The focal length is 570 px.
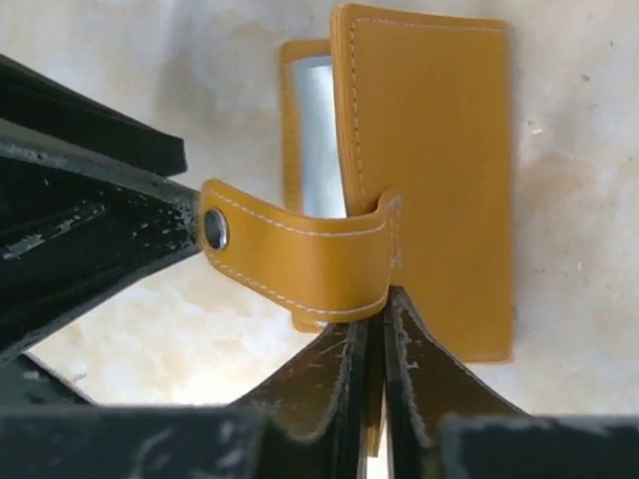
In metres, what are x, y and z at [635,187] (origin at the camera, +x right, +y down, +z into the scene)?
(0.094, -0.015, 0.159)

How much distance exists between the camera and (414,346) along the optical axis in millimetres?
101

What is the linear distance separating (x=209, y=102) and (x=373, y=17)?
108 millimetres

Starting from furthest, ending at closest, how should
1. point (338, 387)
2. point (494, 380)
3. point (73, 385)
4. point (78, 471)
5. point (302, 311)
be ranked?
point (73, 385) > point (494, 380) > point (302, 311) > point (338, 387) > point (78, 471)

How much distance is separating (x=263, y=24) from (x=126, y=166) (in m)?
0.09

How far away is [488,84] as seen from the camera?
0.523 ft

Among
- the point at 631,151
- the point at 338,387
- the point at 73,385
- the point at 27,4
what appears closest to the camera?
the point at 338,387

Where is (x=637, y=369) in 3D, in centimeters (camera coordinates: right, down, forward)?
(9.8, 4.1, 16.7)

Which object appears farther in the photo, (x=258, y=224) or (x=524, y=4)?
(x=524, y=4)

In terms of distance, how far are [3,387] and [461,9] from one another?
271 millimetres

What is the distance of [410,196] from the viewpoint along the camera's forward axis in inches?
5.67

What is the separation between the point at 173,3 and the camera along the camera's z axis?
0.724 ft

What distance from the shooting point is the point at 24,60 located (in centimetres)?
25.9

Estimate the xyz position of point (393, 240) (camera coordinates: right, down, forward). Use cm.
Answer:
(1.8, 0.0, 13.6)

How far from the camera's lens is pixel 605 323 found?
16.9cm

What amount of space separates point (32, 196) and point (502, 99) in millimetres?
126

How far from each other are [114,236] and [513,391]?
0.13 meters

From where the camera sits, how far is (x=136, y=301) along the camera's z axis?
0.829 ft

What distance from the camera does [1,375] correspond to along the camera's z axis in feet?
0.97

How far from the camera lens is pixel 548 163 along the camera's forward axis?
169 millimetres

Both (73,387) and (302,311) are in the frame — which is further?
(73,387)

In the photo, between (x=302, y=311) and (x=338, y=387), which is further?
(x=302, y=311)

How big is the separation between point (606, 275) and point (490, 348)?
1.68 inches
